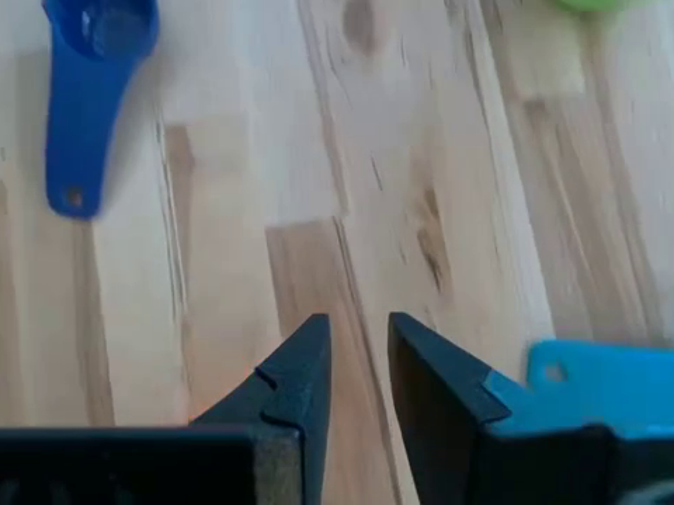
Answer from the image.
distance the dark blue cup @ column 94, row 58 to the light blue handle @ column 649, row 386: 30 cm
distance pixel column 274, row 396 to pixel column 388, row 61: 22 cm
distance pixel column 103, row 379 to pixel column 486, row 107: 24 cm
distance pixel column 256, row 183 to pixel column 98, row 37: 11 cm
